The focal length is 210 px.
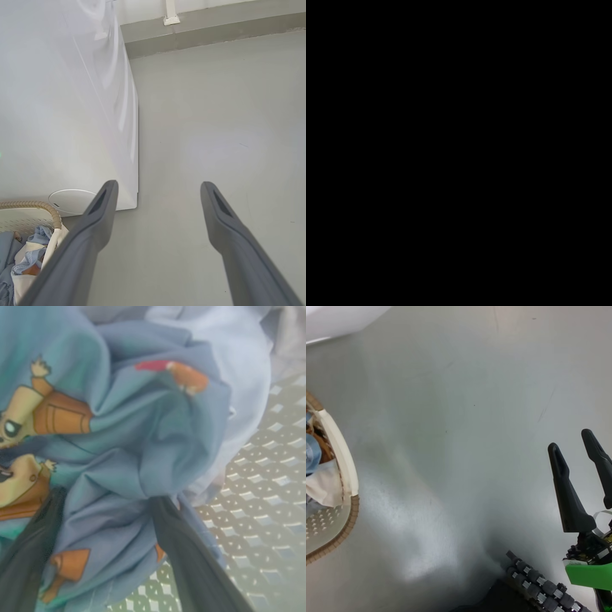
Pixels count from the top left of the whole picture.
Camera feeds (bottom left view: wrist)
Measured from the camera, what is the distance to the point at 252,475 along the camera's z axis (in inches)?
5.59

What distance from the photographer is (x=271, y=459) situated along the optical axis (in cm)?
14.0

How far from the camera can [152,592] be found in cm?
13.6

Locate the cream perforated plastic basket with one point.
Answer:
(288, 476)

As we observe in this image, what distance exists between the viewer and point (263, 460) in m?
0.142
